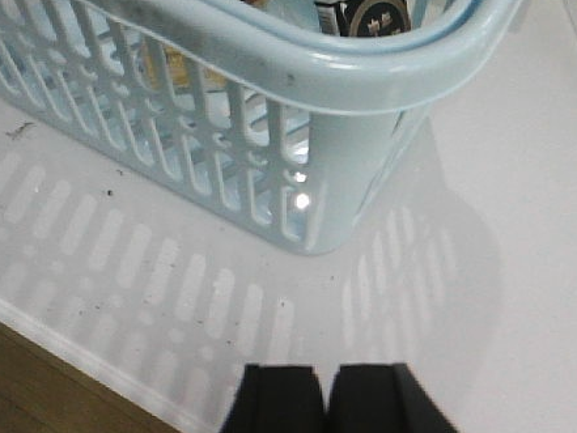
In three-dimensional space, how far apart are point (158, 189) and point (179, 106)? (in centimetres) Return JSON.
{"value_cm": 10.6}
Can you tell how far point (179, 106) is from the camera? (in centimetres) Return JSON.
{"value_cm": 30.2}
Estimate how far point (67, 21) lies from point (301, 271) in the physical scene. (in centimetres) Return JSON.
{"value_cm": 17.7}
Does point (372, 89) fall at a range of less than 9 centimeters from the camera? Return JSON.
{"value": false}
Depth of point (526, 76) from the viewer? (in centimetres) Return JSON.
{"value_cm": 46.7}
